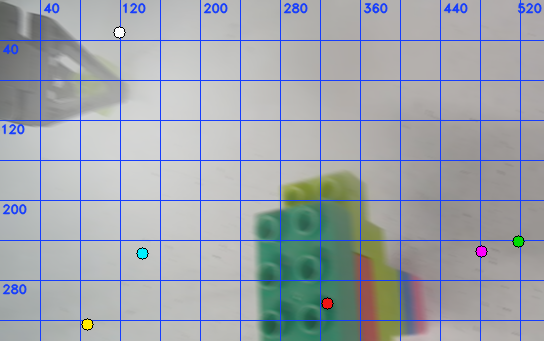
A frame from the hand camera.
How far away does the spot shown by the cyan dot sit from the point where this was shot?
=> Around 381 mm.
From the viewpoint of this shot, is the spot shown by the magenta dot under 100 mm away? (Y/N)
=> N.
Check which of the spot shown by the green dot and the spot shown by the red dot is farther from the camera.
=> My answer is the spot shown by the green dot.
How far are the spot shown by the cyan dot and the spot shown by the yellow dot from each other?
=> Approximately 75 mm.
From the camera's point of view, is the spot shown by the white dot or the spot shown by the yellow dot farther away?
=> The spot shown by the white dot is farther.
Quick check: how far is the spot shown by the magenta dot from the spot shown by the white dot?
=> approx 368 mm
